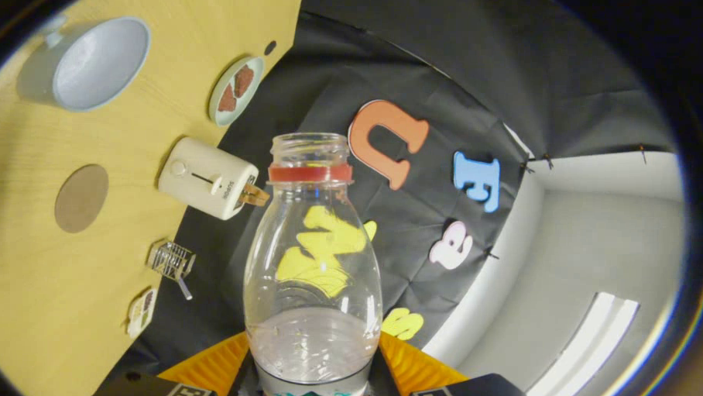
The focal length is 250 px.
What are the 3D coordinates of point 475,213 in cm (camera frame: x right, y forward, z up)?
(63.3, 118.2, -6.8)

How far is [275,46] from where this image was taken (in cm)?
53.6

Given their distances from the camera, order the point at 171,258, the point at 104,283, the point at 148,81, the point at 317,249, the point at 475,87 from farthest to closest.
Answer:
1. the point at 475,87
2. the point at 171,258
3. the point at 104,283
4. the point at 148,81
5. the point at 317,249

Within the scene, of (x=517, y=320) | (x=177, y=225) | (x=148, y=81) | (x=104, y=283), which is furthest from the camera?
(x=517, y=320)

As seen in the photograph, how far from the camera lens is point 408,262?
1052 mm

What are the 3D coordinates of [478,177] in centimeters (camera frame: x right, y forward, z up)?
(62.8, 115.1, 13.7)

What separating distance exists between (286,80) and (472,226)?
1108 mm

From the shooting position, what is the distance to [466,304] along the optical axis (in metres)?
1.390

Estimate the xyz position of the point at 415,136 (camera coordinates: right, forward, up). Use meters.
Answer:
(0.258, 0.972, 0.287)

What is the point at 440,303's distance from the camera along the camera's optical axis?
119.5cm

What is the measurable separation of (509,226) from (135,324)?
1.933m

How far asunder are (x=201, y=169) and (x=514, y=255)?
194.0 cm

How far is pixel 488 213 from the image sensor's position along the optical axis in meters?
1.223

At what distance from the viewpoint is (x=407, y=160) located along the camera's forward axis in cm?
97.6

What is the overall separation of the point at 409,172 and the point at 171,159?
0.822 meters

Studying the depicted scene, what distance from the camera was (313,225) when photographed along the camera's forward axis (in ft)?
0.283

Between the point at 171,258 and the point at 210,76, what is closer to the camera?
the point at 210,76

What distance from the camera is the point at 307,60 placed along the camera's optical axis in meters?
0.773

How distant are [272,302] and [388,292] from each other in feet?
3.489

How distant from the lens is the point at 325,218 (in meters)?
0.088

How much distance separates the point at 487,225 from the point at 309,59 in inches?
48.02

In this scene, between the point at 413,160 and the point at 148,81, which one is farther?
the point at 413,160

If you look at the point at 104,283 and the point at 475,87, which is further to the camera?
the point at 475,87
